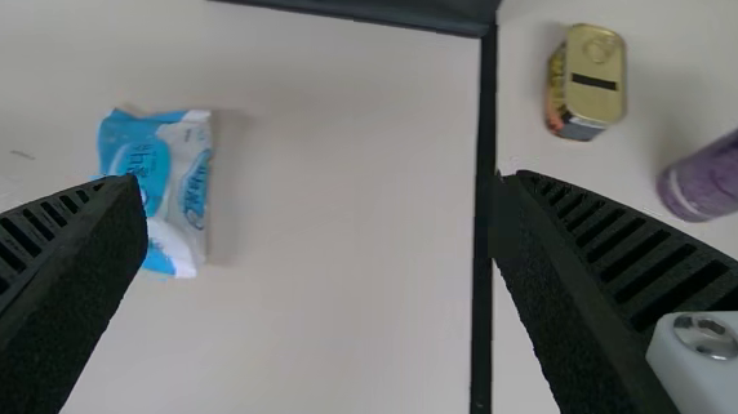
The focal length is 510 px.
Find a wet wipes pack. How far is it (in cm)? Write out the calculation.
Position in the image: (165, 148)
Endpoints: (155, 115), (155, 270)
Apparent size = 270 - 115 = 155 px
Physical size ~ 13.1 cm
Depth = focal length * physical size / apparent size = 510 * 13.1 / 155 = 43.1 cm
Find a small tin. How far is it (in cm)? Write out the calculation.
Position in the image: (587, 67)
Endpoints: (585, 25), (585, 141)
Apparent size = 141 - 25 = 116 px
Physical size ~ 11.0 cm
Depth = focal length * physical size / apparent size = 510 * 11.0 / 116 = 48.4 cm
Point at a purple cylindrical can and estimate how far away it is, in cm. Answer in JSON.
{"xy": [719, 181], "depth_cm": 39.8}
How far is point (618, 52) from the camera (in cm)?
46.6
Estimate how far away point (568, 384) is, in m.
0.077
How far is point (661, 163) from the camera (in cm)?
47.7
